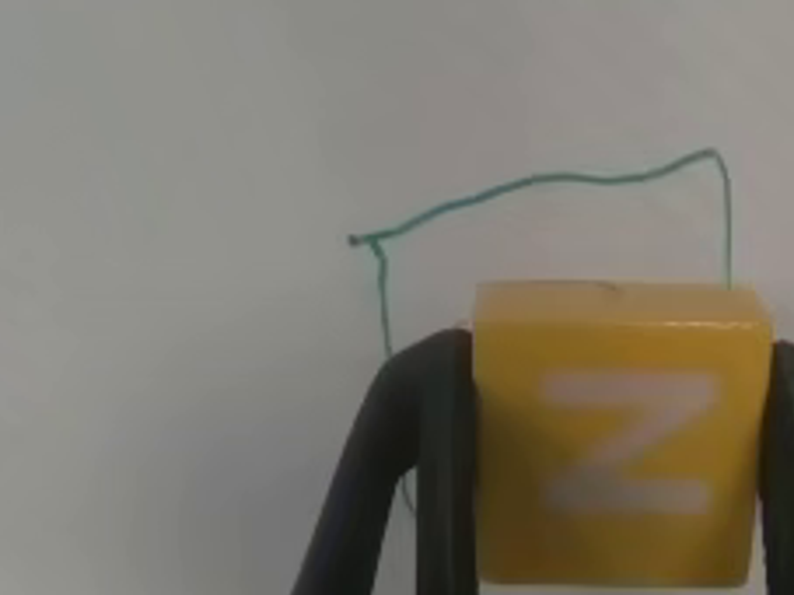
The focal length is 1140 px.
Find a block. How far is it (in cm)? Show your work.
Pixel: (620, 369)
Edge pixels: (616, 582), (623, 284)
Size in the image = √((623 - 616)² + (582 - 284)²) = 298 px
Real size ≈ 3.2 cm
Distance from the camera = focal length × real size / size in the image = 1140 × 3.2 / 298 = 12.2 cm
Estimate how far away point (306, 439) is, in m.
0.16
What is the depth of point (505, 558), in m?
0.12
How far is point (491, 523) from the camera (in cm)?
12.3
